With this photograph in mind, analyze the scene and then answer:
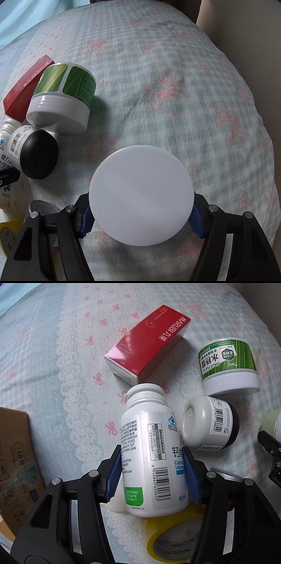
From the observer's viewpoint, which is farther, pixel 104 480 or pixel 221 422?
pixel 221 422

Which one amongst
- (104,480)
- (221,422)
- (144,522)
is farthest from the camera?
(144,522)

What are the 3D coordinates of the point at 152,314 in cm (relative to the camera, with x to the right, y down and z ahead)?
(1.0, -12.3, 11.3)

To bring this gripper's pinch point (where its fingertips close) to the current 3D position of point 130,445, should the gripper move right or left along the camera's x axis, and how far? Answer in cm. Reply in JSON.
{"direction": "left", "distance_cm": 2.0}

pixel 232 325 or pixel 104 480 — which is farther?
pixel 232 325

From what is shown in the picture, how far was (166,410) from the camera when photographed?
101 millimetres

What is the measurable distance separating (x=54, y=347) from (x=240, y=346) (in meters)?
0.24

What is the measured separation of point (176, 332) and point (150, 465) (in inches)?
5.07

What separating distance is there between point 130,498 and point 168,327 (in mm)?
162

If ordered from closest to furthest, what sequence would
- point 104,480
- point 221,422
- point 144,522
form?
point 104,480
point 221,422
point 144,522

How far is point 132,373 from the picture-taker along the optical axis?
0.11 metres

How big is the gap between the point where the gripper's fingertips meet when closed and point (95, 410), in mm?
79

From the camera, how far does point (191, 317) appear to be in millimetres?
149

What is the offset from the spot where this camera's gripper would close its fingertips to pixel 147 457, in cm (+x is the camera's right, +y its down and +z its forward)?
(-0.8, -0.3, -4.5)

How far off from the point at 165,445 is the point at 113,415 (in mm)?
80

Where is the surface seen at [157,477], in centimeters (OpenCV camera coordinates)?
(1.1, 3.5, 8.2)

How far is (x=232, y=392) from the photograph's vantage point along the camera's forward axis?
104 millimetres

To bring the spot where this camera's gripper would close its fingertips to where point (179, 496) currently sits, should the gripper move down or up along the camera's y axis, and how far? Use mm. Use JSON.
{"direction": "down", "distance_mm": 25}

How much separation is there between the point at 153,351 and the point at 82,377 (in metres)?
0.09

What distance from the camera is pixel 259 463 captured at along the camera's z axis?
0.14 m

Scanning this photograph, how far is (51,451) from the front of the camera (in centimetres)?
14.8

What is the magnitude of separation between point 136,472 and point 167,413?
0.05 m

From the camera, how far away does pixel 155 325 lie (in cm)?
11.2

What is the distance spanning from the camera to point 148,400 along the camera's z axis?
10.3 cm

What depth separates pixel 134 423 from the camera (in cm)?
10.0

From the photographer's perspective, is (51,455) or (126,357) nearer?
(126,357)

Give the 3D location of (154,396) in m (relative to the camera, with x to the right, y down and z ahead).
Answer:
(0.011, -0.021, 0.105)
